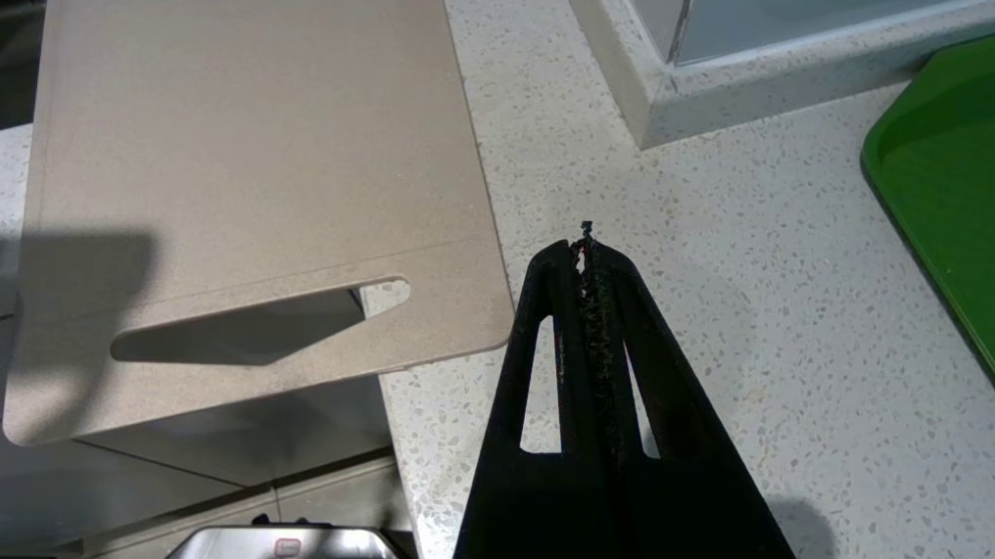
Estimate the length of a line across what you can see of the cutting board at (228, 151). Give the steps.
Real span: about 24.6 cm
Opposite edges: (27, 193), (464, 102)
Apparent span = sqrt((464 - 27)^2 + (193 - 102)^2) = 446 px
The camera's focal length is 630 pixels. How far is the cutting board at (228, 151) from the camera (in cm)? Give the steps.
Depth = focal length * real span / apparent span = 630 * 24.6 / 446 = 34.7 cm
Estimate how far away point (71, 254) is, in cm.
32.6
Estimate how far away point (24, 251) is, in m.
0.327
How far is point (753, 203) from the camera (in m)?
0.336
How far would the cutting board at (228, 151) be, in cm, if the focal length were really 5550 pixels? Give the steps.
Depth = focal length * real span / apparent span = 5550 * 24.6 / 446 = 306.1 cm
